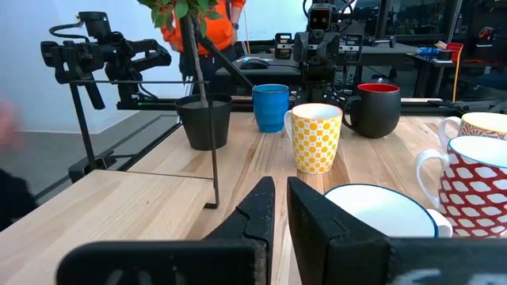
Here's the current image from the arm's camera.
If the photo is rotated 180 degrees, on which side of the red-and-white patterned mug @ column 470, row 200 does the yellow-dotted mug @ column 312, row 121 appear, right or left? right
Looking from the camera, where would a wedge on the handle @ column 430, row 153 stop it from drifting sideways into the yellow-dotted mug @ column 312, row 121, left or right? left
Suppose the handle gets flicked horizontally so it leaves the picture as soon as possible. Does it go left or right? right
